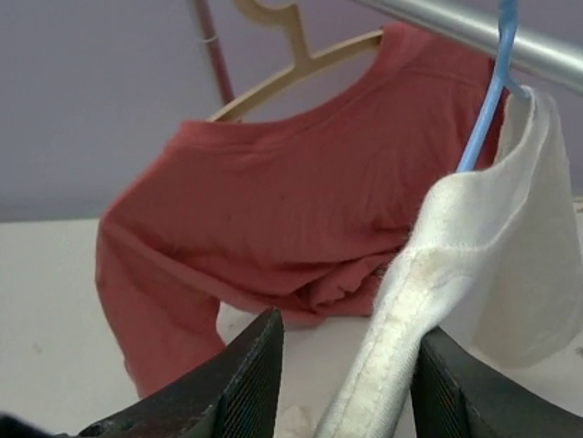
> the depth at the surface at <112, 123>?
0.829 m
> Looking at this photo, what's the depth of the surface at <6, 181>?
0.944 m
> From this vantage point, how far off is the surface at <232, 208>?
0.512 m
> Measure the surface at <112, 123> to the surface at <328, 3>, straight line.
0.366 m
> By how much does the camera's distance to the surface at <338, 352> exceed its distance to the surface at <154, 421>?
0.594 m
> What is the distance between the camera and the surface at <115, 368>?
0.726 m
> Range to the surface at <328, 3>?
0.645 m
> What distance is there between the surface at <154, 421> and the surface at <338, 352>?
0.614 m
